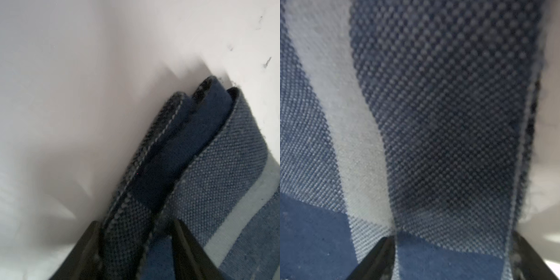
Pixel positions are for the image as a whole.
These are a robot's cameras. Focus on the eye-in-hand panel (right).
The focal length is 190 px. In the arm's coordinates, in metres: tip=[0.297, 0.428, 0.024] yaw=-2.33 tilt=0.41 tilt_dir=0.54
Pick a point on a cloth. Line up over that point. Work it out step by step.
Cloth: at (442, 100)
Where the gripper would land: (450, 246)
Offset right in the picture ≈ -0.004 m
Offset up in the picture ≈ 0.068 m
Picture right, in the arm's axes = (cos(yaw), sin(yaw)) = (cos(-2.33), sin(-2.33)) = (-0.688, -0.725)
Picture up, in the arm's axes = (-sin(yaw), cos(yaw)) = (0.725, -0.688)
Move = offset right × picture right + offset up × picture up = -0.004 × (-0.688, -0.725) + 0.068 × (0.725, -0.688) = (0.052, -0.044) m
New position = tip + move = (0.297, 0.428) + (0.052, -0.044) = (0.349, 0.384) m
Length of the move = √(0.052² + (-0.044)²) = 0.068 m
Lined up before the move (within 0.02 m)? 0.068 ≥ 0.02, so no
